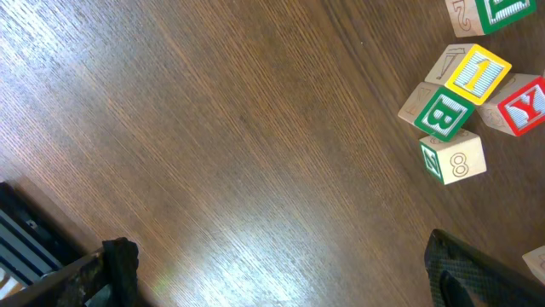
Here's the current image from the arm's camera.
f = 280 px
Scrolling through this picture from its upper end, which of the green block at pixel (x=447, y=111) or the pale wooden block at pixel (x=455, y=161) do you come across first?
The green block

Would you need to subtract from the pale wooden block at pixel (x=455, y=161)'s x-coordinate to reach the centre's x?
Yes

